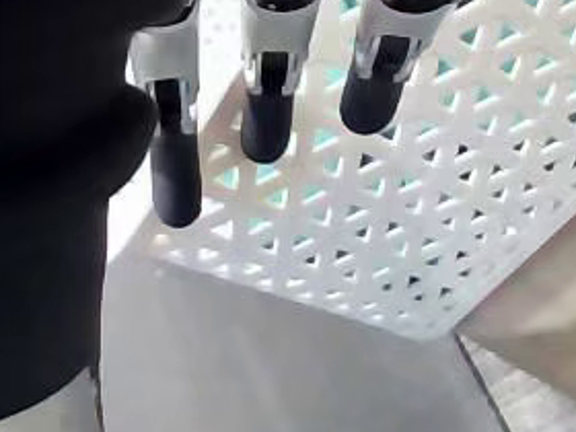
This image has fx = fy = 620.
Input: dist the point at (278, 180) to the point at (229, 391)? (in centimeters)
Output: 29.3
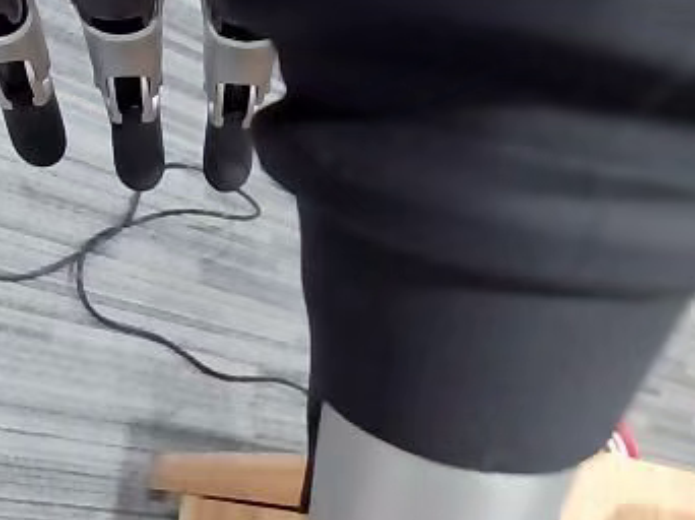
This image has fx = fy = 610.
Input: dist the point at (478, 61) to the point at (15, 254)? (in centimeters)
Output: 60.9
